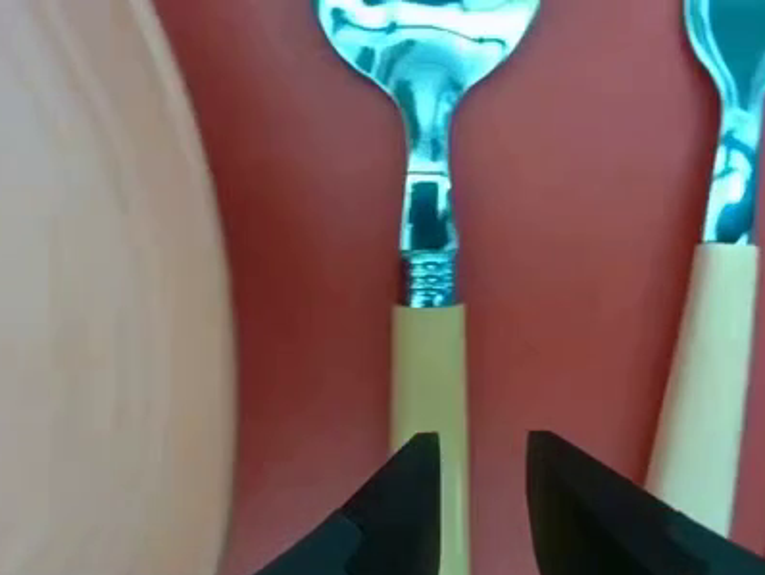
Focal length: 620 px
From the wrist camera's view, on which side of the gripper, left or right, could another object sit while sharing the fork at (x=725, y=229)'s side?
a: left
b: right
b
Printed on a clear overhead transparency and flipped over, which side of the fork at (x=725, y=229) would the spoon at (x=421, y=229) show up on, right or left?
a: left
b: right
b
